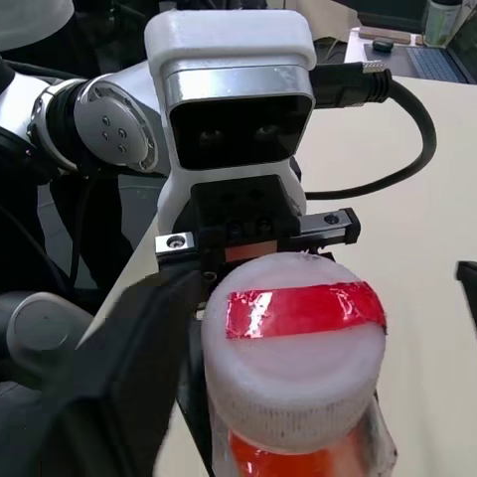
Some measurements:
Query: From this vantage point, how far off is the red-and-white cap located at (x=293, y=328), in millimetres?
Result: 87 millimetres
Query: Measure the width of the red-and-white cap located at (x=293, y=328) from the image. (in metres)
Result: 0.040 metres
